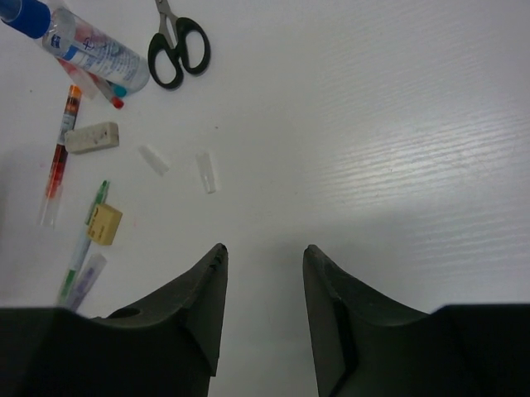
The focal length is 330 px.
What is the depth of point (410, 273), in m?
0.217
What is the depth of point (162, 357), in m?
0.061
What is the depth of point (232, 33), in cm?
25.9
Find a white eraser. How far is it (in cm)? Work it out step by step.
Position in the image: (98, 136)
Edges: (89, 126), (94, 150)
Apparent span = √((94 - 89)² + (150 - 126)²) = 25 px
Real span ≈ 2.3 cm
Depth = focal length · real span / apparent span = 330 · 2.3 / 25 = 30.4 cm
